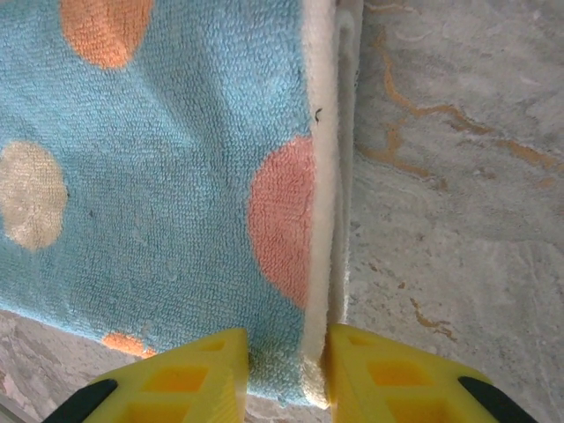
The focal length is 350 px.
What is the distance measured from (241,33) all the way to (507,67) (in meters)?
0.062

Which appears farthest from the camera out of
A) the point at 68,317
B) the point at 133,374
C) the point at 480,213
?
the point at 68,317

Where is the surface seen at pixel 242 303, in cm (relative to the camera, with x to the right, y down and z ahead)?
(-1.1, 2.5, 9.6)

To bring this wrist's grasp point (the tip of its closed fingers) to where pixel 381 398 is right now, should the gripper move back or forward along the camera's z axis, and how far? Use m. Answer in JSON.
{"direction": "back", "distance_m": 0.035}

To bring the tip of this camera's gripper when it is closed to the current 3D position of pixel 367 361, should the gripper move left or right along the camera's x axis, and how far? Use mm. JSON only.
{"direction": "right", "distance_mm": 16}

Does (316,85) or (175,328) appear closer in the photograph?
(316,85)

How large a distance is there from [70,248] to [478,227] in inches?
5.39

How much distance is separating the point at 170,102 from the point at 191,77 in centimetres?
1.1

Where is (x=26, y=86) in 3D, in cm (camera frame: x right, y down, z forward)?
(-8.8, -4.3, 11.7)

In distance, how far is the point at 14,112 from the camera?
4.94 inches

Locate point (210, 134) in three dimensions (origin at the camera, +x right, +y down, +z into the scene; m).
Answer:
(-0.020, -0.021, 0.093)

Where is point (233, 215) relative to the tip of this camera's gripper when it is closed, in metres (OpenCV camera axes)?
(-0.015, -0.034, 0.003)

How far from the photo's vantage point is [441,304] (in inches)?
3.76

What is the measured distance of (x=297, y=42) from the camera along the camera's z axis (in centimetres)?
7.2

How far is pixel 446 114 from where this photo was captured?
0.086 m

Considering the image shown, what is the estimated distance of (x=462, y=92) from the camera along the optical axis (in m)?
0.084

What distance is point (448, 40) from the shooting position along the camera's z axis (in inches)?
3.27

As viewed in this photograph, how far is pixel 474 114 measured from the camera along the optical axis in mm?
84

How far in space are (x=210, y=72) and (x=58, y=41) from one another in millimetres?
57

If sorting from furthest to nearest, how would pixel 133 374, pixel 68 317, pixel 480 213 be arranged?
pixel 68 317 > pixel 480 213 > pixel 133 374

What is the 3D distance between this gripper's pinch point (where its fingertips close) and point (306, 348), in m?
0.011

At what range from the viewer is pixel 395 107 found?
9.1 centimetres

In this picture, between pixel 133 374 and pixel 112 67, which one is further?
pixel 112 67

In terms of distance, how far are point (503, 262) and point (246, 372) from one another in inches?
2.83

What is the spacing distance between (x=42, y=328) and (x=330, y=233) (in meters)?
0.177

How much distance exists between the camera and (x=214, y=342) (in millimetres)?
81
